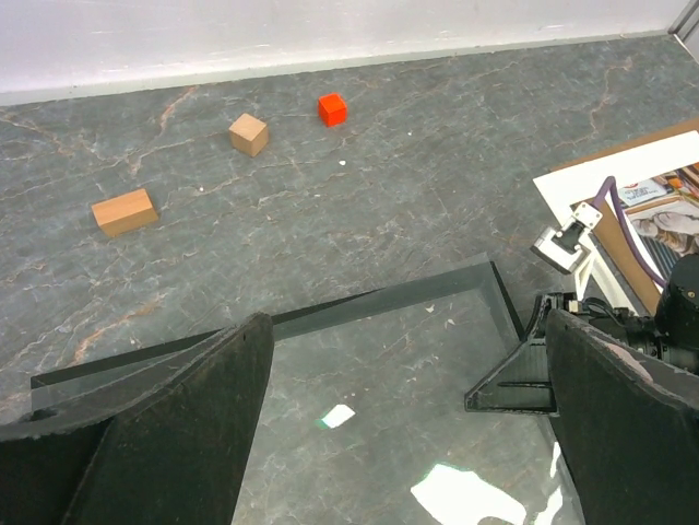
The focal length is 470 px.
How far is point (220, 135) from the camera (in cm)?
53.9
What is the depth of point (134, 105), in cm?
53.5
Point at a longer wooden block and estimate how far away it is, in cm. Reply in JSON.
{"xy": [125, 212], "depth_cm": 45.2}
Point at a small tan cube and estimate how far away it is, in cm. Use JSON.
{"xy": [247, 130], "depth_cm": 51.3}
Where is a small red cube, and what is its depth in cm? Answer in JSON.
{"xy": [333, 112], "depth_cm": 55.9}
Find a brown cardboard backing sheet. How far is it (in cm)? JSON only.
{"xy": [609, 240], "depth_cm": 57.7}
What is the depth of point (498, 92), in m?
0.655
